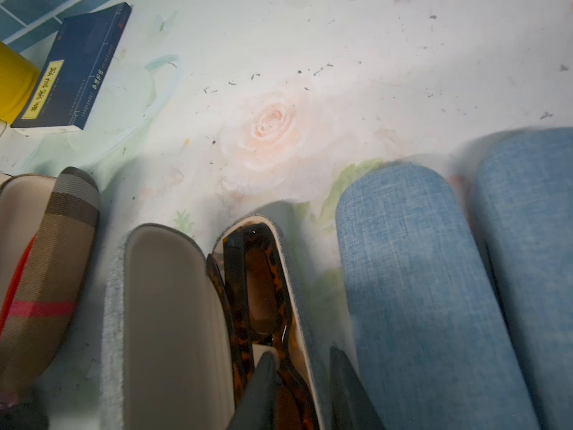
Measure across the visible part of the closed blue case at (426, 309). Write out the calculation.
True span ~ 6.1 cm
Endpoints: (354, 334), (492, 287)
Apparent span = sqrt((492 - 354)**2 + (334 - 287)**2) = 146 px
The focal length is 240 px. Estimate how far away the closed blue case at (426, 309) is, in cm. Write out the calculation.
Distance = focal length * true span / apparent span = 240 * 6.1 / 146 = 10.0 cm
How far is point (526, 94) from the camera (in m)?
0.15
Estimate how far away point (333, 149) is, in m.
0.18
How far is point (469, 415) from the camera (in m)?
0.09
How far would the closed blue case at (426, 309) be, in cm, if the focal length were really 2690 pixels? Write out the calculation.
Distance = focal length * true span / apparent span = 2690 * 6.1 / 146 = 112.4 cm
